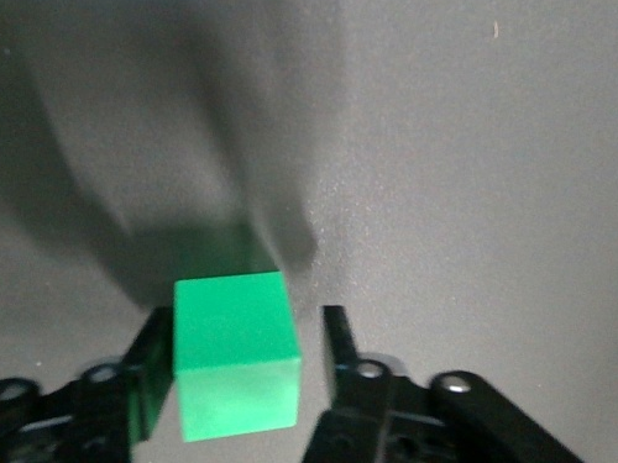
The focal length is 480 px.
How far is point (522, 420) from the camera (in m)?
0.096
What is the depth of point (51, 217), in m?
0.131
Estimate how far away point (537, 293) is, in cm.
18.7
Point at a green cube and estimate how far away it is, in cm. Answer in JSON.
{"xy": [234, 345], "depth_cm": 13.4}
